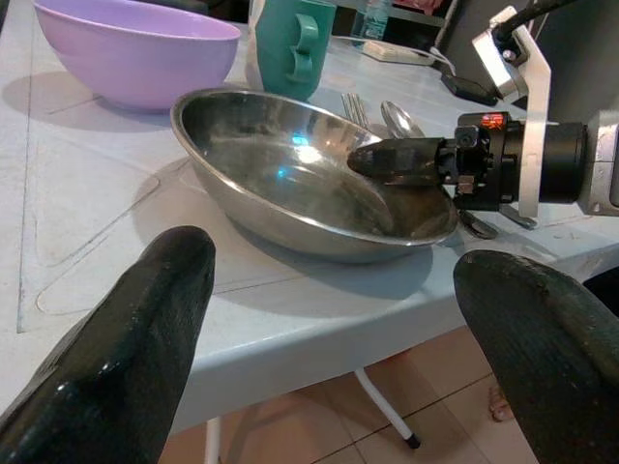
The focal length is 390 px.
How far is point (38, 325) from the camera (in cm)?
13.3
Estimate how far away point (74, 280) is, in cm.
15.3
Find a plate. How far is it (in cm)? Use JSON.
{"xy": [291, 174], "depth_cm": 26.2}
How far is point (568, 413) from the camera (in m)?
0.064
